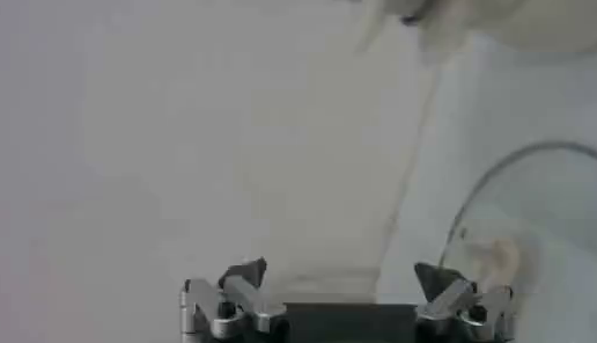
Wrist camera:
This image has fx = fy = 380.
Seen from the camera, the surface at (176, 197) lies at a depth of 70 cm.
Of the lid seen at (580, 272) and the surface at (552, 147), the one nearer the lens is the lid seen at (580, 272).
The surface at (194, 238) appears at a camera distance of 71 cm.
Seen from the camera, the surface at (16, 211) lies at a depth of 70 cm.
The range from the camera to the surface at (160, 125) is 67 cm.
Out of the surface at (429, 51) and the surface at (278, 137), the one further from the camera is the surface at (278, 137).
